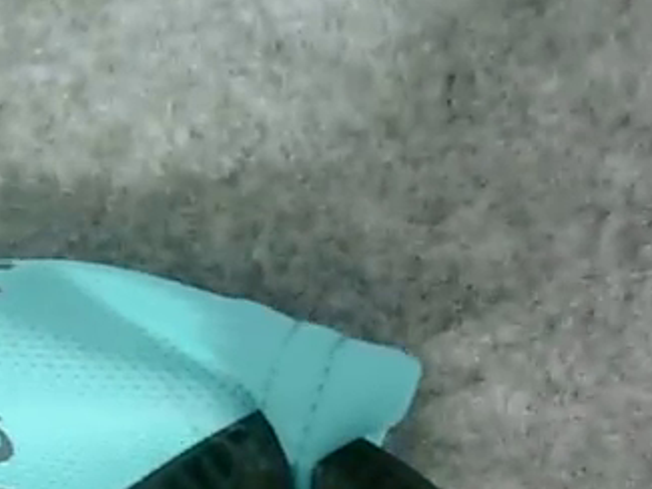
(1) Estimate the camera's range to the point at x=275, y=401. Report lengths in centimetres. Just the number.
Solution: 12.7
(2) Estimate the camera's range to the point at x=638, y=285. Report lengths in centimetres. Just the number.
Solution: 14.4
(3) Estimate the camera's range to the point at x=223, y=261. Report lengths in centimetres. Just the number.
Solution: 14.5
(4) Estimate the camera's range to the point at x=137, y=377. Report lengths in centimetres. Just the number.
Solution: 12.8
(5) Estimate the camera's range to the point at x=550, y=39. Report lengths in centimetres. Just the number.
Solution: 13.5
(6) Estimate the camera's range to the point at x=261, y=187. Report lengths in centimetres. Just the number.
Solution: 14.2
